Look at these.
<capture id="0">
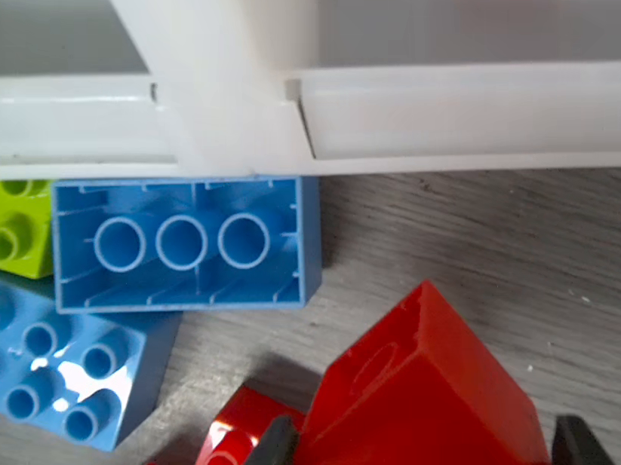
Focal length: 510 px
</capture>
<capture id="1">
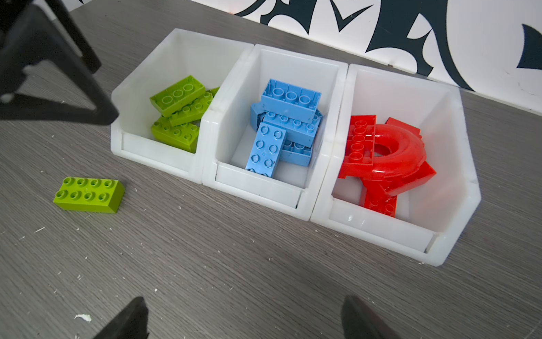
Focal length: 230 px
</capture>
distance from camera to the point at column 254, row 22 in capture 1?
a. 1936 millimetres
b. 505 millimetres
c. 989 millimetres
b. 505 millimetres

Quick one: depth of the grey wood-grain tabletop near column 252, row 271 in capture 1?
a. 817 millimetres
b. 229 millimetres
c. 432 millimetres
b. 229 millimetres

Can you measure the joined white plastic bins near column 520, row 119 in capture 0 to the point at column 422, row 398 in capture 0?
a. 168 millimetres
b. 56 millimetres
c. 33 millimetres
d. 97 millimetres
b. 56 millimetres

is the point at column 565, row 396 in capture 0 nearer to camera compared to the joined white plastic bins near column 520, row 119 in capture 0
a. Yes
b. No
b. No

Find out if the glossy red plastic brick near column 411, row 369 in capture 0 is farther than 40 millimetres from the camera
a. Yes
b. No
a. Yes

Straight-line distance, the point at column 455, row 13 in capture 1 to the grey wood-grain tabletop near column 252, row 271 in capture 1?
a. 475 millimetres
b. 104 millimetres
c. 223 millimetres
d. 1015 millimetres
a. 475 millimetres

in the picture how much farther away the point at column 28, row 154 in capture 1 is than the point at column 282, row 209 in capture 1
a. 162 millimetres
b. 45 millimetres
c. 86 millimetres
b. 45 millimetres

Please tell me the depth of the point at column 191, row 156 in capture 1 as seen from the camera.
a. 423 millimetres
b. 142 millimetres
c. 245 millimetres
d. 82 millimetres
c. 245 millimetres

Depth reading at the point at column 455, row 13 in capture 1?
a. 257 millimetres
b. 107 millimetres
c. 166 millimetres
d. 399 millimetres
d. 399 millimetres

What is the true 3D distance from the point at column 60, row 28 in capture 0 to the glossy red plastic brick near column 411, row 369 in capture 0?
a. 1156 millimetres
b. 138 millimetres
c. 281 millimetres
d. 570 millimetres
b. 138 millimetres

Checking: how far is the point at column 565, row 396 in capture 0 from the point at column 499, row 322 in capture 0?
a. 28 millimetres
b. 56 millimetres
a. 28 millimetres

